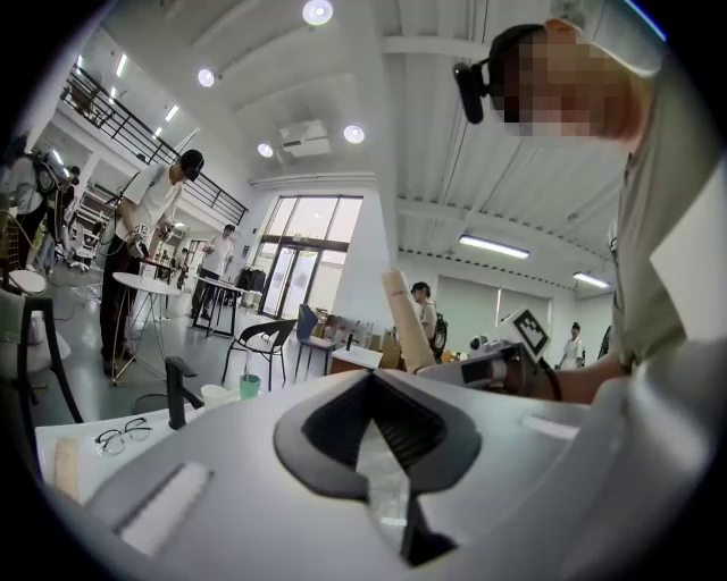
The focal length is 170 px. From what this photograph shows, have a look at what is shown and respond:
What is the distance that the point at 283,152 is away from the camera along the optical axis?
4.23 metres

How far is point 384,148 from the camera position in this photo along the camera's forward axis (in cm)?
133.3

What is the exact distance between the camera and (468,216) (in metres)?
1.99

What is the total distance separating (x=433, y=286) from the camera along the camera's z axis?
3869 millimetres

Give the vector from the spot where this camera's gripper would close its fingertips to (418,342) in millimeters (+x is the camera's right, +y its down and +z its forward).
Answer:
(55, 13, 86)

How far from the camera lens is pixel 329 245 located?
4.76 m

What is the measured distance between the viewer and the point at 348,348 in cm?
166.4

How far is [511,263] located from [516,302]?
45.76 inches

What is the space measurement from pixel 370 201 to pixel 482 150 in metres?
3.74

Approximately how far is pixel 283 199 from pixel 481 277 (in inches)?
264.73

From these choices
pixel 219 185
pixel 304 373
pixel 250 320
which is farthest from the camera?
pixel 219 185

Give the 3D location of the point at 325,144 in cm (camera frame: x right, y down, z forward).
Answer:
(-112.5, -398.3, 389.3)

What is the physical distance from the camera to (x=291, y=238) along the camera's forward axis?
16.304 feet

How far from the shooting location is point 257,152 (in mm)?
4306

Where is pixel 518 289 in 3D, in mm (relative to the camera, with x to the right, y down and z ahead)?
(3870, 70, 3500)

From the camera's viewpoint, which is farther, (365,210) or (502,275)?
(365,210)

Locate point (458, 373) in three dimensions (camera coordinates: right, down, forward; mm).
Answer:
(95, 89, 152)

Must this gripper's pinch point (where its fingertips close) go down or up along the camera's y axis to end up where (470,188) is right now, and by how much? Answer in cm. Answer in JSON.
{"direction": "up", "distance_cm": 126.1}

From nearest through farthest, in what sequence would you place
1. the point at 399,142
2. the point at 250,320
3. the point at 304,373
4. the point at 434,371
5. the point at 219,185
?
the point at 434,371 < the point at 399,142 < the point at 304,373 < the point at 250,320 < the point at 219,185

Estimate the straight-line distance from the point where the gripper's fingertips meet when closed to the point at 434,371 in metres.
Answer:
0.09

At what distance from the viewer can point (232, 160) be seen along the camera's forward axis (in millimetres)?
3979

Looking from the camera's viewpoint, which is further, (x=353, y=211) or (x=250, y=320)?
(x=353, y=211)

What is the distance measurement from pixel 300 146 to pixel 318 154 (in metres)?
0.61

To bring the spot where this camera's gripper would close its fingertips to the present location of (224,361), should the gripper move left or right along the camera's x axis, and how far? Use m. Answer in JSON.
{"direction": "left", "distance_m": 1.477}

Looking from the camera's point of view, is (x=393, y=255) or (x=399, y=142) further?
(x=393, y=255)

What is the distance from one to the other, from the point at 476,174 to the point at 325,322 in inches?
149.39

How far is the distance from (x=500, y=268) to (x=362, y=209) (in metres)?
3.97
